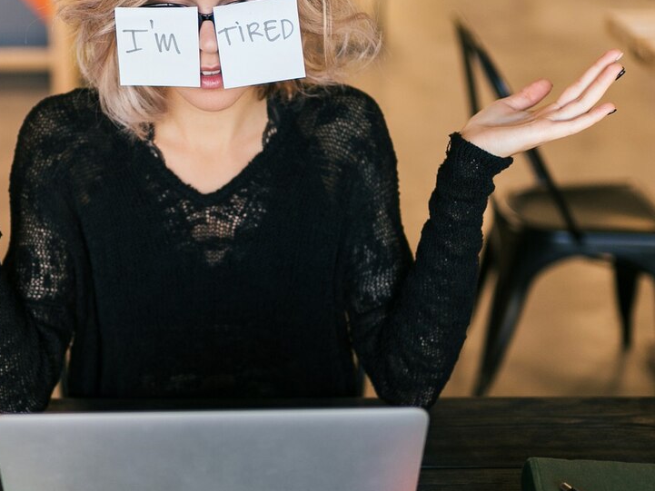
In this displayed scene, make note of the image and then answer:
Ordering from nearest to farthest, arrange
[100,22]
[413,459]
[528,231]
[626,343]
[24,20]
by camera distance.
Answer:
[413,459], [100,22], [528,231], [626,343], [24,20]

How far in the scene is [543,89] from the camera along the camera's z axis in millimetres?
1287

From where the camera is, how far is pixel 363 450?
877mm

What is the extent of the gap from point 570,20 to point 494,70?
3795mm

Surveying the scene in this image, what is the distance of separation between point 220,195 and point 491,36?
14.1ft

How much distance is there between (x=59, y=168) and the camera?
1.43 metres

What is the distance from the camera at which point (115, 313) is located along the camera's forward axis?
1.47 metres

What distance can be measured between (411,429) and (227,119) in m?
0.70

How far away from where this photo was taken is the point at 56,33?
4.47 m

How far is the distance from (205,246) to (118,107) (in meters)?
0.20

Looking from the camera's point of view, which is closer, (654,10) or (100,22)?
(100,22)

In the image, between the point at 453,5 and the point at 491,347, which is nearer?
the point at 491,347

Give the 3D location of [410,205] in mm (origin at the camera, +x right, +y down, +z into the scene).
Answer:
(248, -121, 3649)

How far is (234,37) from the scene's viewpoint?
1.25 m

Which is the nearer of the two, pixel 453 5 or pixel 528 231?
pixel 528 231

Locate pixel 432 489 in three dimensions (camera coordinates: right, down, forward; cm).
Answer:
(10, 23, 114)

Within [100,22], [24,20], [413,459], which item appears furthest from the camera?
[24,20]

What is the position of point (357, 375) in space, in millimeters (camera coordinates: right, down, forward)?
(41, 181, 1650)

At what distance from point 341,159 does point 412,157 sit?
2.57 m

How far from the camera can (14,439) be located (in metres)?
0.85

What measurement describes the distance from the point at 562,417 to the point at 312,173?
429mm

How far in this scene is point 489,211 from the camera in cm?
360

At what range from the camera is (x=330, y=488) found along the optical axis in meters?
0.90
